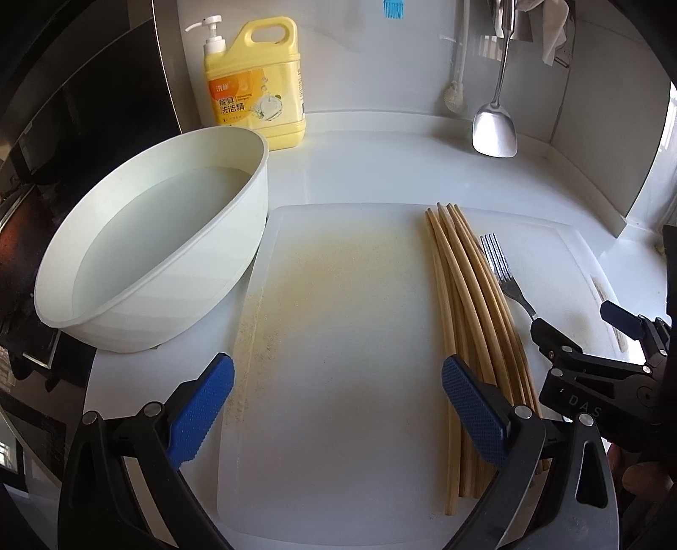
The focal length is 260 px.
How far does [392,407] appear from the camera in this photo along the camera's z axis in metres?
0.14

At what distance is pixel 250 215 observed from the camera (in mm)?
171

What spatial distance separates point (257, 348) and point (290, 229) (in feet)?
0.38

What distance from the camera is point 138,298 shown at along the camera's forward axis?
0.374 ft

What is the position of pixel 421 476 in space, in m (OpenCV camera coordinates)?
(0.046, 0.107, 0.109)

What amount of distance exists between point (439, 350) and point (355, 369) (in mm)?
56

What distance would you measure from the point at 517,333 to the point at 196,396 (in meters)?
0.19

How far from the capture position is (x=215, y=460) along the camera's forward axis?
0.393 feet

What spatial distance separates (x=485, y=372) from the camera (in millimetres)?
132

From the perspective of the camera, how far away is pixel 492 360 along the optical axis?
13.7cm

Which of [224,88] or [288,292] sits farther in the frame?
[224,88]

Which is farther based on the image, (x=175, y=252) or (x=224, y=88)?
(x=224, y=88)

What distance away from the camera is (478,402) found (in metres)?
0.07

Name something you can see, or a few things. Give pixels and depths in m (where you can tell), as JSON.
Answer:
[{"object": "white cutting board", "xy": [338, 338], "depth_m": 0.164}, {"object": "black stove", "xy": [25, 211]}, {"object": "steel spatula", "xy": [494, 127], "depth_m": 0.315}, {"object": "white basin", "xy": [148, 254], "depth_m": 0.203}, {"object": "metal fork", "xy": [503, 275], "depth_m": 0.185}, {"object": "yellow detergent bottle", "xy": [254, 85], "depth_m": 0.264}]

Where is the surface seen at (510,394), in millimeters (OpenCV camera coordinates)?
(104, 67, 120)

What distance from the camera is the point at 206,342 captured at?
170 millimetres

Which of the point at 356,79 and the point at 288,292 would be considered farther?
the point at 356,79

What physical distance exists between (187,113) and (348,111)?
0.28 m
